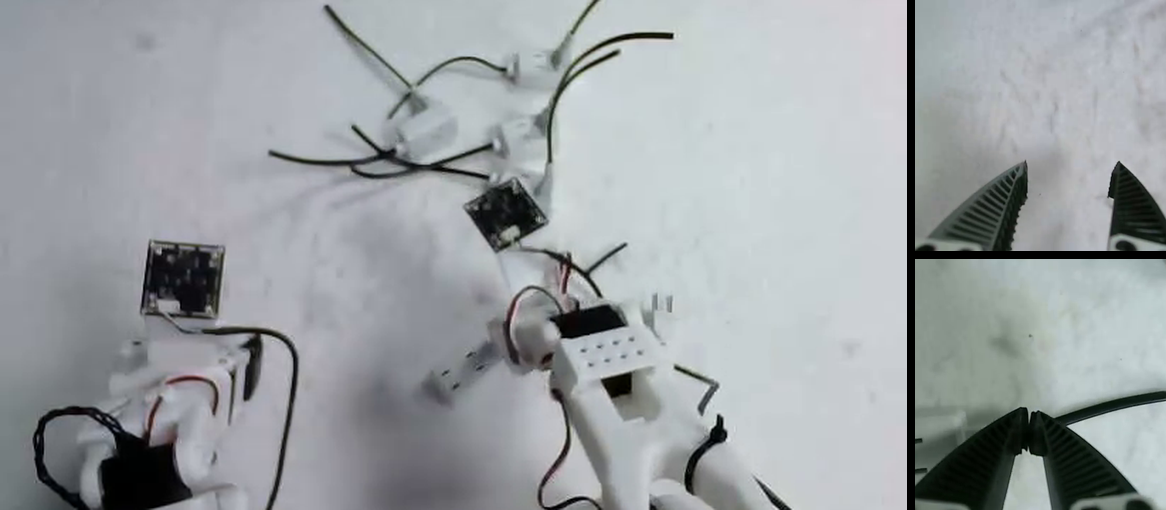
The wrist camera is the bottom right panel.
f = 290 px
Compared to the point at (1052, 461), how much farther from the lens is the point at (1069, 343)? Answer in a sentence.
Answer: It's 3.1 centimeters deeper.
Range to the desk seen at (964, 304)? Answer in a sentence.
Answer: It's 12.6 centimeters away.
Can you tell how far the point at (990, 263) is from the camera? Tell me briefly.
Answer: Depth: 12.5 centimeters.
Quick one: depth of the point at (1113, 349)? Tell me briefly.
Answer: Roughly 13.2 centimeters from the viewpoint.
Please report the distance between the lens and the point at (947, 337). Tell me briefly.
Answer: Roughly 12.6 centimeters from the viewpoint.
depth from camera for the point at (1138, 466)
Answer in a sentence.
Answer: It's 13.7 centimeters away.
